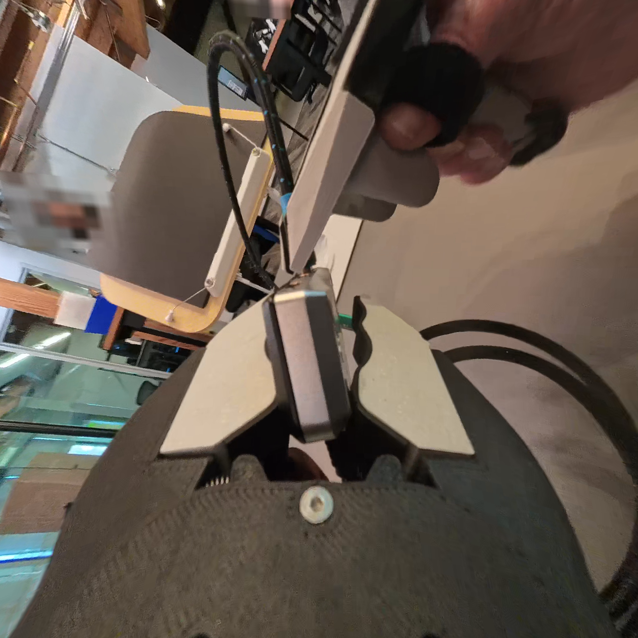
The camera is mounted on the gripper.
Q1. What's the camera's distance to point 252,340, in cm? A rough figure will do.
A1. It's 10 centimeters away.

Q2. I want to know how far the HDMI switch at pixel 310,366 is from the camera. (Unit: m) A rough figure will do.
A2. Roughly 0.06 meters.

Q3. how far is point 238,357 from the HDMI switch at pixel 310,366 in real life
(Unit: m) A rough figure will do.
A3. Roughly 0.03 meters.

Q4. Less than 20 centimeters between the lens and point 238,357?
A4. Yes

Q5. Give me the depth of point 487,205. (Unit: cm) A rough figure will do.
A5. Around 24 centimeters.

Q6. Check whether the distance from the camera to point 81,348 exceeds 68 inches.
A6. Yes

